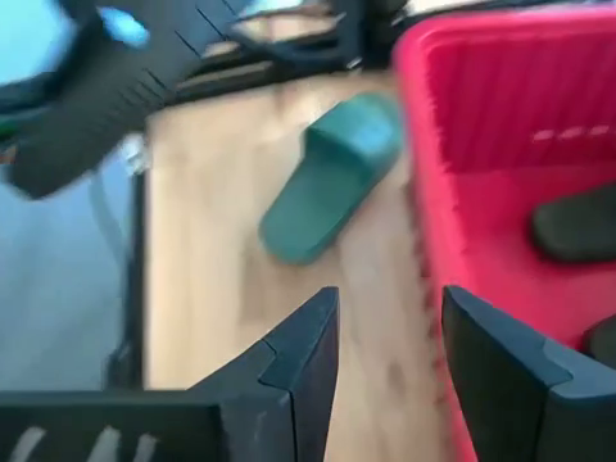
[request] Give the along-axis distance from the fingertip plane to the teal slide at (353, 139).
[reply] approx. 39.8 cm
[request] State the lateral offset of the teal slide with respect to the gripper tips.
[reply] left 1.4 cm
